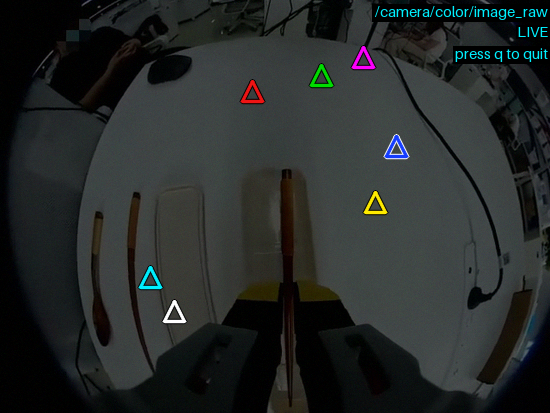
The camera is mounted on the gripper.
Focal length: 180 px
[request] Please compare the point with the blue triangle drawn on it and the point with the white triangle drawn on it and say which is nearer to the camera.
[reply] The point with the white triangle drawn on it
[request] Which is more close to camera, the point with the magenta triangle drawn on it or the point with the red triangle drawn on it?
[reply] The point with the red triangle drawn on it
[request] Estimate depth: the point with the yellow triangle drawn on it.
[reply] 17 centimetres
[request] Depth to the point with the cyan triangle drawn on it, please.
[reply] 13 centimetres
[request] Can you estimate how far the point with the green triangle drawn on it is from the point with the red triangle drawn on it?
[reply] 11 centimetres
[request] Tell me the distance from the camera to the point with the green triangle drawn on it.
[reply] 23 centimetres
